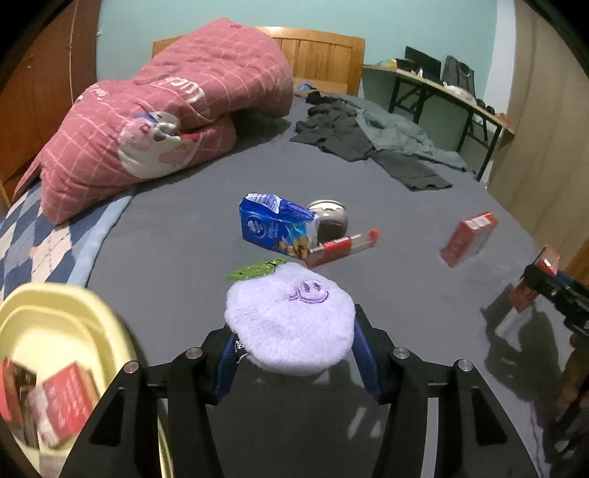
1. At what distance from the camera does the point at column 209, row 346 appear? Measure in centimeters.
8 cm
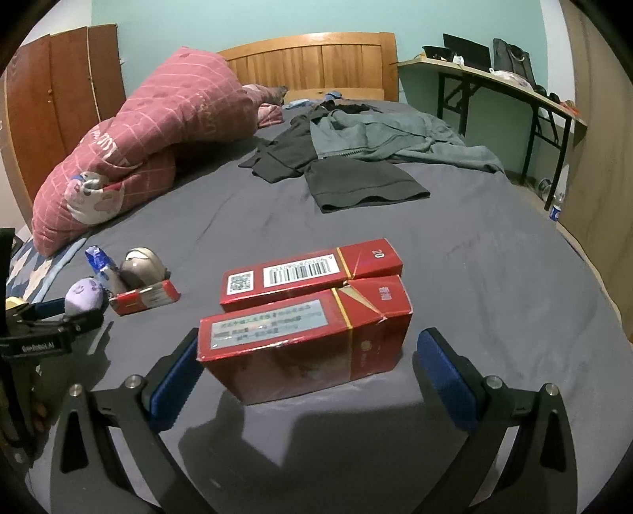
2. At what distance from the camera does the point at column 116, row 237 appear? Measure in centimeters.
30 cm
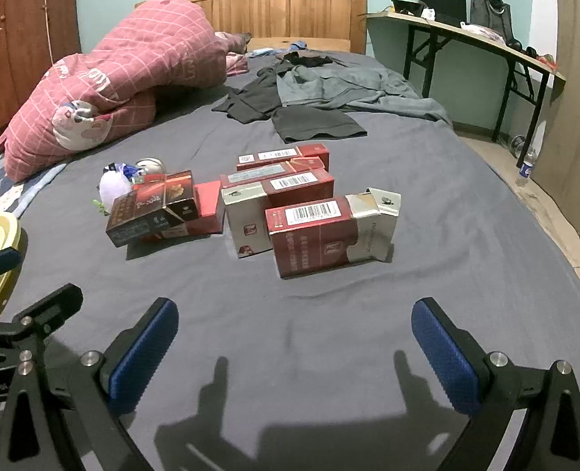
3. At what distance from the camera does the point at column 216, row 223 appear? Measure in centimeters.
26 cm
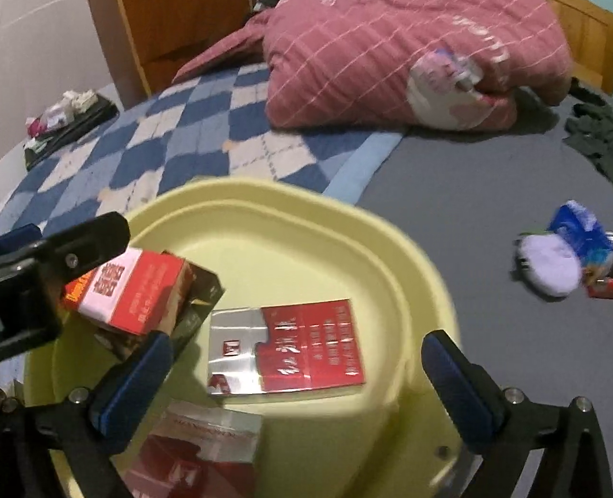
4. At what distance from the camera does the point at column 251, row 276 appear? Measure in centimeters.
22 cm
